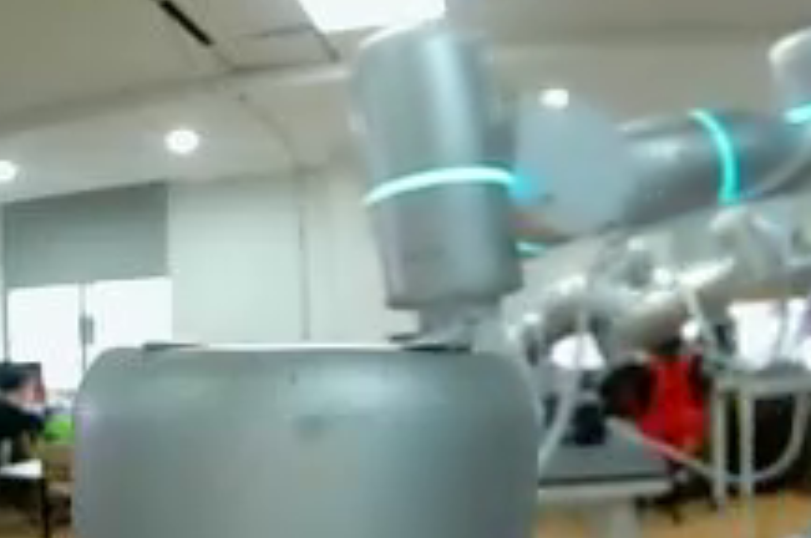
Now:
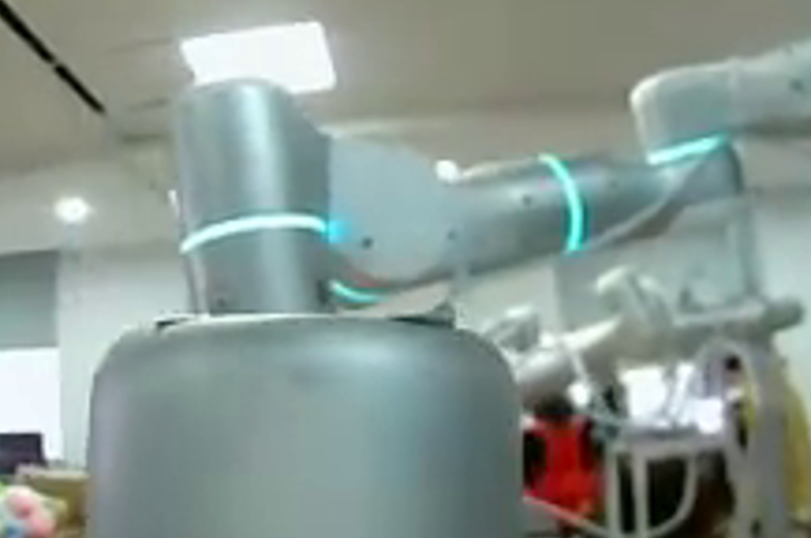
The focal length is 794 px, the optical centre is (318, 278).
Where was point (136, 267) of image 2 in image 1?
[249, 196]
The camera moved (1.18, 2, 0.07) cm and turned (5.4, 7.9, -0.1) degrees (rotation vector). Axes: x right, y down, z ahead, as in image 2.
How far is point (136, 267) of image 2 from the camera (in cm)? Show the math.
In image 1: (249, 196)
Lens distortion: small
With the camera's turn undone = (249, 196) rotated by (-5.4, -7.9, 0.1) degrees = (137, 270)
Parallax in y = 270 - 267 = 3 px, too small to triangulate
Depth ~ 530.2 cm
